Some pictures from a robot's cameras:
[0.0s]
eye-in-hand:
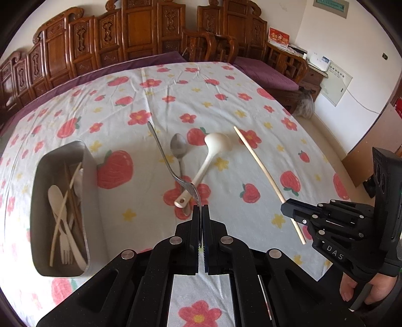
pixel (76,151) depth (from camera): 21 cm.
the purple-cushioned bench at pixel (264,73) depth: 82 cm.
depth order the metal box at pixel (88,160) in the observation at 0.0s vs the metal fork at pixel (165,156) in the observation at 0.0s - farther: The metal fork.
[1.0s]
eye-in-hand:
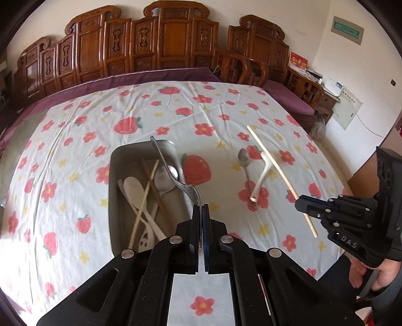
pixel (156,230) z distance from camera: 22 cm.
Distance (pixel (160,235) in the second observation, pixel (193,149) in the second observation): 21 cm.
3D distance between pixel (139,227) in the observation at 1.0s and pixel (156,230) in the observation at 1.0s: 3 cm.
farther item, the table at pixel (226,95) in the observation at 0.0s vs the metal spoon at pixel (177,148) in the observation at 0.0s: The table.
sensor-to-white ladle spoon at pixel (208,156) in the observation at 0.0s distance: 26 cm.
